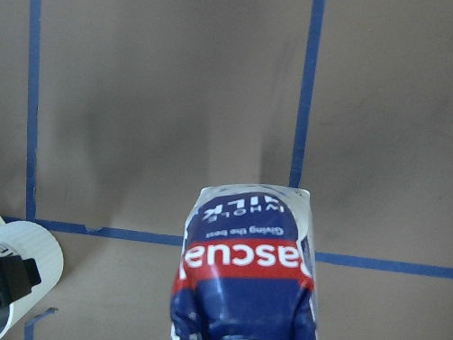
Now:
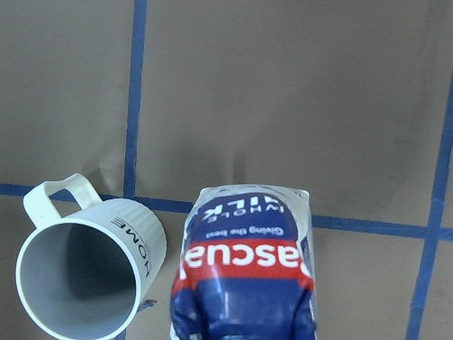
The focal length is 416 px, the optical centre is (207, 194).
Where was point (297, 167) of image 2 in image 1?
[173, 195]
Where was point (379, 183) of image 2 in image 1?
hidden
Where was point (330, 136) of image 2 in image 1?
[200, 170]
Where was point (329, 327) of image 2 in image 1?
hidden
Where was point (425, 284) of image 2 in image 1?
hidden
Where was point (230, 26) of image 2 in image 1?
[111, 73]
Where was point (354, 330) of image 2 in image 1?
hidden
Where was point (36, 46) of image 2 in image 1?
out of view
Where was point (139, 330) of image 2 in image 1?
[44, 334]
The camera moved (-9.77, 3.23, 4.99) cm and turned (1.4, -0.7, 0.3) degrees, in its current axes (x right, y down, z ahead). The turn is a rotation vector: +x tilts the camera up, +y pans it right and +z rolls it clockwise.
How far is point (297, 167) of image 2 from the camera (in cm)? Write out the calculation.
In image 1: (173, 195)
Lens distortion: small
Corrected for the turn = (173, 195) rotated by (-1.4, 0.7, -0.3) degrees = (178, 205)
Shift in x = 178 − 297 = -119 px
Pixels from centre = 178 − 207 = -29 px
Depth = (focal length × move right − pixels from centre × move ahead) / shift = (416 × (-9.77) − (-29) × 4.99) / (-119) = (-4064.32 − (-144.71)) / (-119) = -3919.61 / (-119) = 32.9 cm
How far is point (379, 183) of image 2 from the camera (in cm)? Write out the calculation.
In image 1: hidden, so can't triangulate
Depth ≈ 32.6 cm
